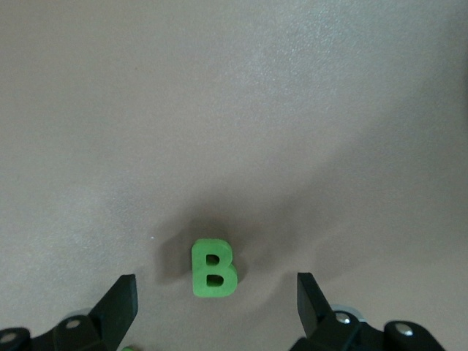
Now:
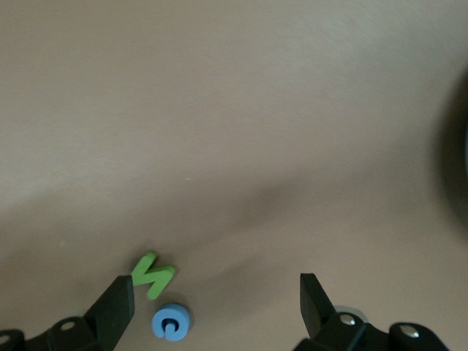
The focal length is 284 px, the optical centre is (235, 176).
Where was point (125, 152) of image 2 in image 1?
[60, 222]
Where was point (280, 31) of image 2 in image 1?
[222, 11]
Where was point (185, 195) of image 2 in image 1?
[153, 261]
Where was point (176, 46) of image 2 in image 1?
[92, 67]
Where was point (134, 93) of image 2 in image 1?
[52, 142]
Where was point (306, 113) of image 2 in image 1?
[286, 111]
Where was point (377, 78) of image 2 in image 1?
[370, 39]
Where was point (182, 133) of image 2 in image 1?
[128, 179]
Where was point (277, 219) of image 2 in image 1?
[286, 263]
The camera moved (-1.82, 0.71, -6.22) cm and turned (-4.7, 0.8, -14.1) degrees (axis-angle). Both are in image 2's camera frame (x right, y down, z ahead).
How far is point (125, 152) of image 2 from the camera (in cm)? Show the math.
Same point in image 1: (60, 222)
Lens distortion: small
Without the rotation = (60, 222) rotated by (4.7, -0.8, 14.1) degrees = (52, 154)
Shift in x = 52 - 125 = -73 px
Pixels from centre = 52 - 235 = -183 px
Depth = (focal length × move right - pixels from centre × move ahead) / shift = (284 × (-1.82) - (-183) × (-6.22)) / (-73) = (-516.88 - 1138.26) / (-73) = -1655.14 / (-73) = 22.7 cm
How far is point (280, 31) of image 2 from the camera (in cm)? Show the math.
Same point in image 1: (222, 11)
Lens distortion: small
Without the rotation = (222, 11) rotated by (4.7, -0.8, 14.1) degrees = (263, -20)
Shift in y = -20 - 31 = -51 px
Pixels from centre = -20 - 176 = -196 px
Depth = (focal length × move down - pixels from centre × move ahead) / shift = (284 × 0.71 - (-196) × (-6.22)) / (-51) = (201.64 - 1219.12) / (-51) = -1017.48 / (-51) = 20.0 cm
